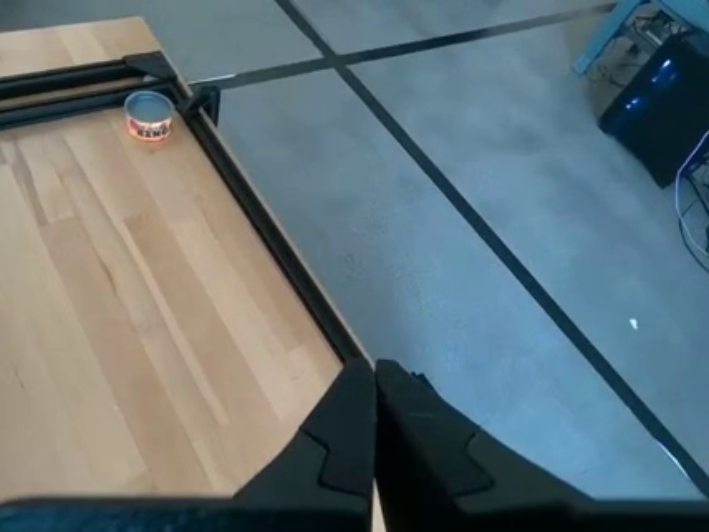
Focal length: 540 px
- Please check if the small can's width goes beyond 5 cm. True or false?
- true
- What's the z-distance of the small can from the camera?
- about 72.5 cm
